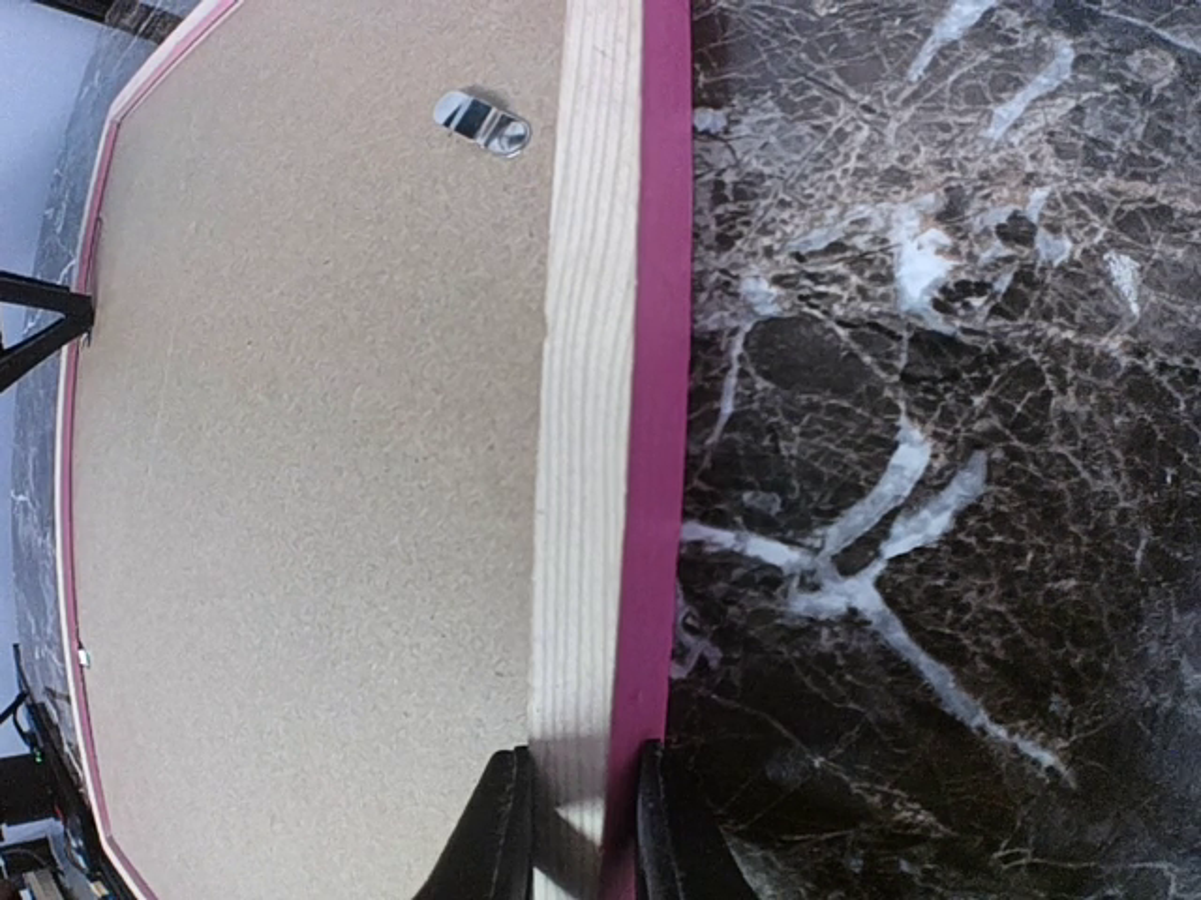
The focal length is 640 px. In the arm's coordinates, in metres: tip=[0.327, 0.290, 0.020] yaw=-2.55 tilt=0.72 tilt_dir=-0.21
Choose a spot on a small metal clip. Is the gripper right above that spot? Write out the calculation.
Small metal clip: pixel (501, 132)
Going straight down, the gripper lands at: (586, 777)
Error right in the picture ≈ -0.019 m
Error up in the picture ≈ 0.113 m
Picture right, in the arm's axes = (cos(yaw), sin(yaw)) = (cos(-2.55), sin(-2.55)) = (-0.830, -0.558)
Picture up, in the arm's axes = (-sin(yaw), cos(yaw)) = (0.558, -0.830)
Move = error right · picture right + error up · picture up = -0.019 · (-0.830, -0.558) + 0.113 · (0.558, -0.830) = (0.079, -0.083) m
New position = tip + move = (0.327, 0.290) + (0.079, -0.083) = (0.406, 0.207) m
Distance to move = √(0.079² + (-0.083)²) = 0.115 m
Lined up (within 0.02 m)? 0.115 ≥ 0.02, so no
